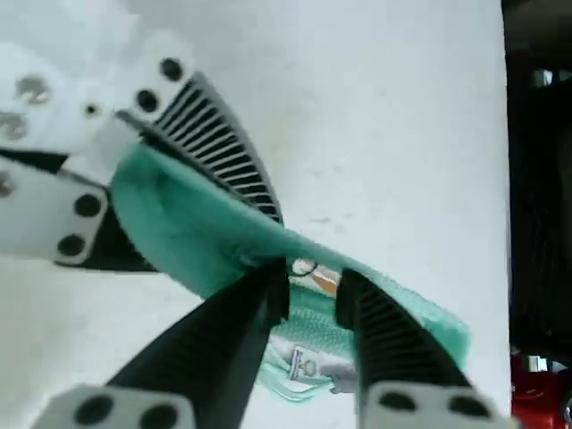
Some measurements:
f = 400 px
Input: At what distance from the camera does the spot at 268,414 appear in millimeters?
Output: 322 millimetres
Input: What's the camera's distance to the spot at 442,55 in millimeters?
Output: 335 millimetres
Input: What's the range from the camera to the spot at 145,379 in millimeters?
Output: 80 millimetres
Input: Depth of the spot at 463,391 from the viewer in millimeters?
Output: 80 millimetres
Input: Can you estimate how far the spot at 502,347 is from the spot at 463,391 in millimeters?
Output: 399 millimetres
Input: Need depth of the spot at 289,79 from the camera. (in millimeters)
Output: 289 millimetres
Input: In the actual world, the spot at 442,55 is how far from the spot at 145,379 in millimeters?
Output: 340 millimetres
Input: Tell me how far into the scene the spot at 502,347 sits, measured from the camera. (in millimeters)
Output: 415 millimetres
